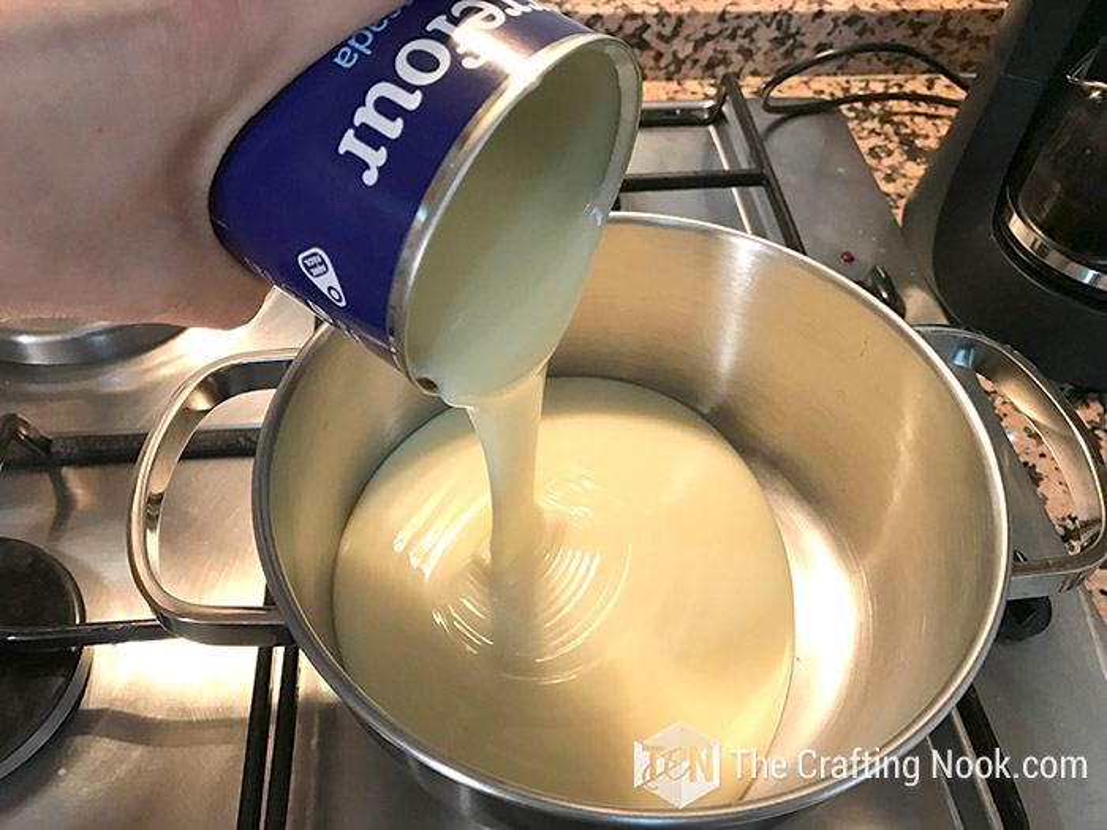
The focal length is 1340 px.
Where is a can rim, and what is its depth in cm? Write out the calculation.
Position in the image: (475, 146)
Opposite edges: (386, 332), (617, 38)
Span in the image = sqrt((617 - 386)^2 + (332 - 38)^2) = 374 px
True span: about 8.3 cm
Distance from the camera = focal length * true span / span in the image = 1340 * 8.3 / 374 = 29.7 cm
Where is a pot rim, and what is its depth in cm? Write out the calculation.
Position in the image: (619, 813)
Opposite edges: (290, 630), (1011, 566)
Span in the image = sqrt((1011 - 290)^2 + (630 - 566)^2) = 724 px
True span: about 17.7 cm
Distance from the camera = focal length * true span / span in the image = 1340 * 17.7 / 724 = 32.8 cm
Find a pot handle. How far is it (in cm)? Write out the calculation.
Position in the image: (158, 482)
Opposite edges: (190, 637), (203, 369)
Span in the image = sqrt((203 - 190)^2 + (637 - 369)^2) = 268 px
True span: about 7.3 cm
Distance from the camera = focal length * true span / span in the image = 1340 * 7.3 / 268 = 36.5 cm
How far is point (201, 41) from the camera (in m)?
0.299
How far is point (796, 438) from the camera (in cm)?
50.6
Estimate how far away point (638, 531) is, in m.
0.473
